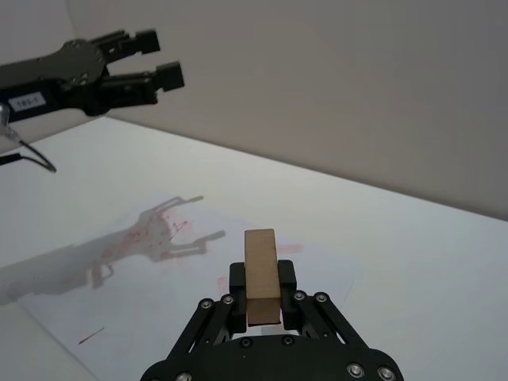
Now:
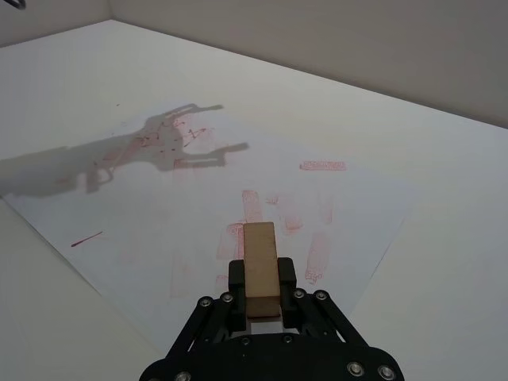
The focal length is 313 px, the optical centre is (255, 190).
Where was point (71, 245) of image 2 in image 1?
[79, 343]
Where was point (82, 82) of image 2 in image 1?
[79, 183]
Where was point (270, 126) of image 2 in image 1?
[241, 215]
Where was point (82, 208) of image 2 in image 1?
[87, 304]
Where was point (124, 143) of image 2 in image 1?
[119, 240]
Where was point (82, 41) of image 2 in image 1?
[78, 141]
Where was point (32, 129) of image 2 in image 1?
[39, 232]
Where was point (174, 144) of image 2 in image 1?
[161, 238]
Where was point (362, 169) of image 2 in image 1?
[315, 248]
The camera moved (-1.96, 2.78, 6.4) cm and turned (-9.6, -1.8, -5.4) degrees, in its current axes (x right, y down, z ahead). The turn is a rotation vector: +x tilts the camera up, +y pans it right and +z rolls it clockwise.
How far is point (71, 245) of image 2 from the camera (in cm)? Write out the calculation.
In image 1: (79, 343)
Lens distortion: small
Without the rotation = (79, 343) rotated by (9.6, 1.8, 5.4) degrees = (91, 265)
Parallax in x = 91 - 71 = 20 px
Pixels from centre = 91 - 255 = -164 px
Depth = (focal length × move right - pixels from centre × move ahead) / parallax = (313 × (-1.96) - (-164) × 6.4) / 20 = (-613.48 - (-1049.6)) / 20 = 436.12 / 20 = 21.8 cm
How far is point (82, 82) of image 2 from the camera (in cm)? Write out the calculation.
In image 1: (79, 183)
Lens distortion: small
Without the rotation = (79, 183) rotated by (9.6, 1.8, 5.4) degrees = (92, 114)
Parallax in y = 114 - 82 = 32 px
Pixels from centre = 114 - 190 = -76 px
Depth = (focal length × move down - pixels from centre × move ahead) / parallax = (313 × 2.78 - (-76) × 6.4) / 32 = (870.14 - (-486.4)) / 32 = 1356.54 / 32 = 42.4 cm
